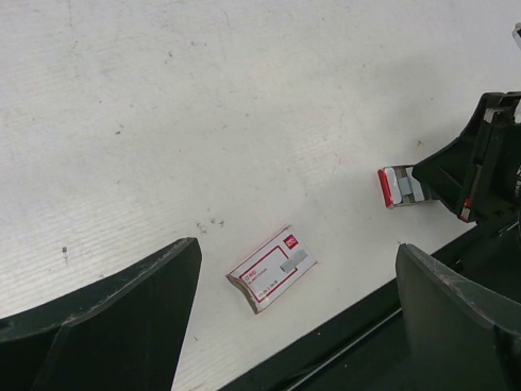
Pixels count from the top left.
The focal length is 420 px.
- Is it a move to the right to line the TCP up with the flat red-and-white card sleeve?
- no
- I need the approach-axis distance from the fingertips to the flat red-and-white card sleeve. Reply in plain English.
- About 0.091 metres, forward only.
